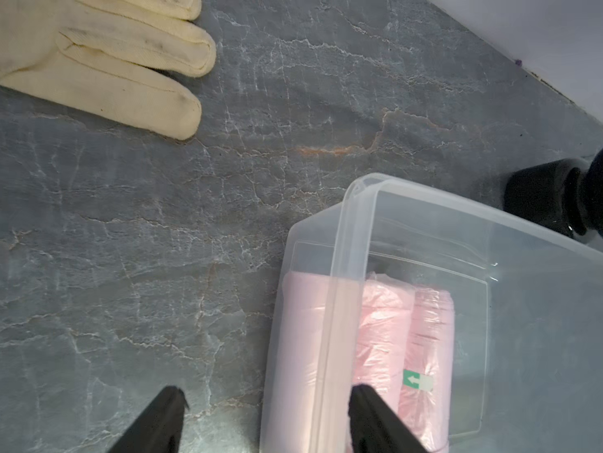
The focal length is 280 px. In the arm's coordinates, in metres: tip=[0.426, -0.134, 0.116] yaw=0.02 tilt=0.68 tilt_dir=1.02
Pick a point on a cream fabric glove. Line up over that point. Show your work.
Cream fabric glove: pixel (68, 52)
Where the gripper would land: (201, 337)
Gap right in the picture ≈ -0.081 m
Gap up in the picture ≈ 0.156 m
Picture right, in the arm's axes = (cos(yaw), sin(yaw)) = (cos(0.02), sin(0.02)) = (1.000, 0.020)
Picture up, in the arm's axes = (-sin(yaw), cos(yaw)) = (-0.020, 1.000)
Move = gap right × picture right + gap up × picture up = -0.081 × (1.000, 0.020) + 0.156 × (-0.020, 1.000) = (-0.084, 0.154) m
New position = tip + move = (0.426, -0.134) + (-0.084, 0.154) = (0.342, 0.020) m
Length of the move = √((-0.084)² + 0.154²) = 0.175 m
Lined up already (within 0.02 m)? 0.175 ≥ 0.02, so no
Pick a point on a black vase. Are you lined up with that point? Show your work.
Black vase: pixel (575, 201)
Where the gripper would land: (201, 337)
Gap right in the picture ≈ 0.358 m
Gap up in the picture ≈ 0.106 m
Picture right, in the arm's axes = (cos(yaw), sin(yaw)) = (cos(0.02), sin(0.02)) = (1.000, 0.020)
Picture up, in the arm's axes = (-sin(yaw), cos(yaw)) = (-0.020, 1.000)
Move = gap right × picture right + gap up × picture up = 0.358 × (1.000, 0.020) + 0.106 × (-0.020, 1.000) = (0.356, 0.113) m
New position = tip + move = (0.426, -0.134) + (0.356, 0.113) = (0.782, -0.021) m
Length of the move = √(0.356² + 0.113²) = 0.374 m
Lined up (within 0.02 m)? 0.374 ≥ 0.02, so no
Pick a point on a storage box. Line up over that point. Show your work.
Storage box: pixel (545, 392)
Where the gripper would land: (201, 337)
Gap right in the picture ≈ 0.419 m
Gap up in the picture ≈ -0.097 m
Picture right, in the arm's axes = (cos(yaw), sin(yaw)) = (cos(0.02), sin(0.02)) = (1.000, 0.020)
Picture up, in the arm's axes = (-sin(yaw), cos(yaw)) = (-0.020, 1.000)
Move = gap right × picture right + gap up × picture up = 0.419 × (1.000, 0.020) + (-0.097) × (-0.020, 1.000) = (0.421, -0.089) m
New position = tip + move = (0.426, -0.134) + (0.421, -0.089) = (0.847, -0.223) m
Length of the move = √(0.421² + (-0.089)²) = 0.430 m
Lined up already (within 0.02 m)? 0.430 ≥ 0.02, so no
